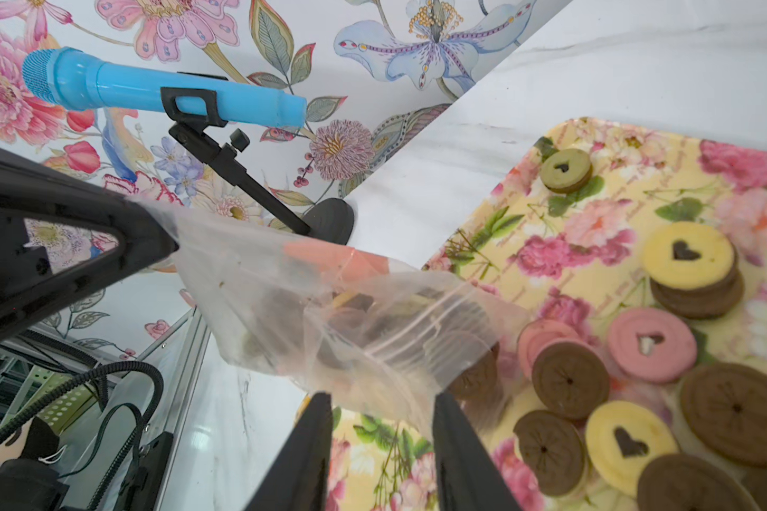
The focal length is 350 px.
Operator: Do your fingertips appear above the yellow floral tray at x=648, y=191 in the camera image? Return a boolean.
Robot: False
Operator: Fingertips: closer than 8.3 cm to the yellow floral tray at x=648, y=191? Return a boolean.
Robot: False
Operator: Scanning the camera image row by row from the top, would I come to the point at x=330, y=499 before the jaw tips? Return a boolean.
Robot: False
